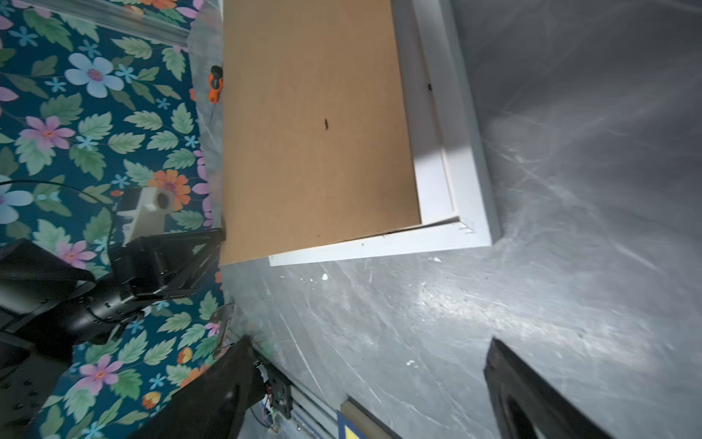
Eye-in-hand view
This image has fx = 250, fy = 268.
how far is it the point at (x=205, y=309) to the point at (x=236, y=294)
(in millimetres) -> 217
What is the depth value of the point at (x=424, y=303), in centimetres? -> 23.5
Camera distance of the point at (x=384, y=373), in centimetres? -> 28.5
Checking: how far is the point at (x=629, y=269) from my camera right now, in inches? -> 5.5
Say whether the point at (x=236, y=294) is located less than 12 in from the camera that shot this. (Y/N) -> N.
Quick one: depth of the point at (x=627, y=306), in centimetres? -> 14.2
